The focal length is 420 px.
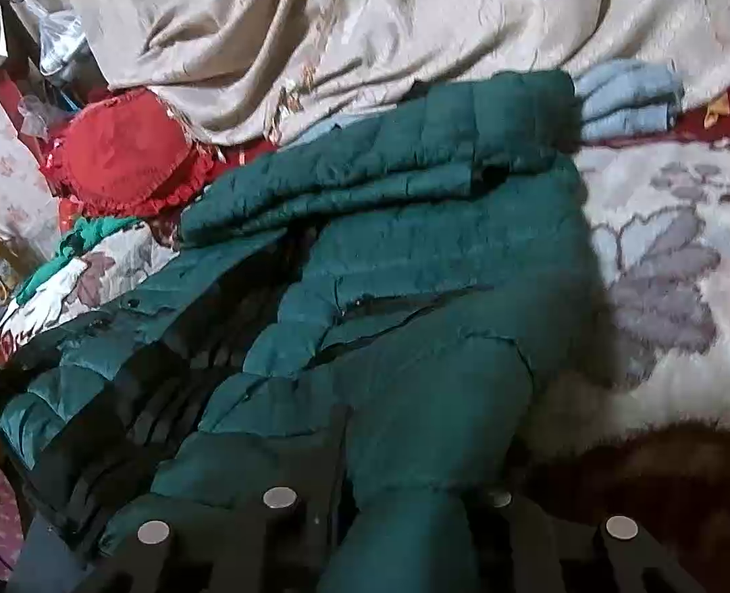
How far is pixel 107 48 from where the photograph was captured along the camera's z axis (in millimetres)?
890

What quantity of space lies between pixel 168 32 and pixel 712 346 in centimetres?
104.9

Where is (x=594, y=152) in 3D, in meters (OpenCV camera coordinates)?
(0.227, -0.145, 0.352)

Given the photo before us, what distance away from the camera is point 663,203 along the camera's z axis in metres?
0.248

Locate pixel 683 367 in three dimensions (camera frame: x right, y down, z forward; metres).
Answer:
(0.156, 0.034, 0.158)

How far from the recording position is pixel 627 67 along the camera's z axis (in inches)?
14.52

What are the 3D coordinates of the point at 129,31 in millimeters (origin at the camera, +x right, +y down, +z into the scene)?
(-651, -731, 838)

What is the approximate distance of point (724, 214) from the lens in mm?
212

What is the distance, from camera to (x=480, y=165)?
29.2 centimetres

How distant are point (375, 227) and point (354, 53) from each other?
0.424 m

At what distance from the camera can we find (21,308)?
634 millimetres

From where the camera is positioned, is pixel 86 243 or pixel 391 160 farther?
pixel 86 243

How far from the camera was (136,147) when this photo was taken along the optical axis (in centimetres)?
73.9

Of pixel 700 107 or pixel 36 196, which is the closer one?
pixel 700 107

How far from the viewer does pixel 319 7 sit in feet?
1.922

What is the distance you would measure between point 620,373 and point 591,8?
0.494m

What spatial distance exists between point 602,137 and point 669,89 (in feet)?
0.348

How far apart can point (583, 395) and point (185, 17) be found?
0.969m

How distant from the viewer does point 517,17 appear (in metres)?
0.453

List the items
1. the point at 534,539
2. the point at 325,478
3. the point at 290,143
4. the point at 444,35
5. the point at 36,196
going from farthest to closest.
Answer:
the point at 36,196, the point at 290,143, the point at 444,35, the point at 325,478, the point at 534,539

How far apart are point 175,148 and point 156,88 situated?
15.9 cm

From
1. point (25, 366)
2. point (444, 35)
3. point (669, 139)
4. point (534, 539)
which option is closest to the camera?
point (534, 539)

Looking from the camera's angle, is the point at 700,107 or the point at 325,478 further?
the point at 700,107
